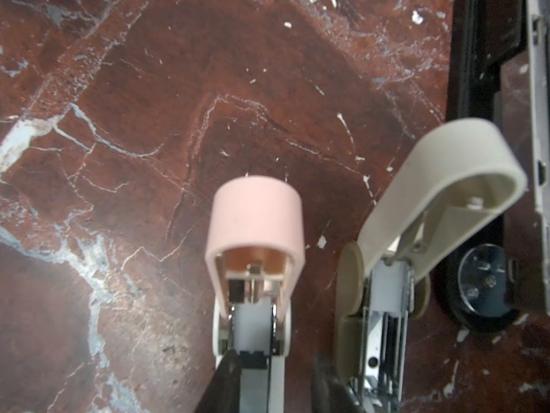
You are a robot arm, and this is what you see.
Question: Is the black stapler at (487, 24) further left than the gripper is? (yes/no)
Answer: No.

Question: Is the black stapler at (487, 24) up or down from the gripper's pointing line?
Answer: Up.

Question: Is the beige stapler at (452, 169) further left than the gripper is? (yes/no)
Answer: No.

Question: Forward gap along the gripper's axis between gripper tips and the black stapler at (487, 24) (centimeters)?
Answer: 8.7 cm.

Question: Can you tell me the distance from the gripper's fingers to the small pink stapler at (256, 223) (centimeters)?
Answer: 5.7 cm.

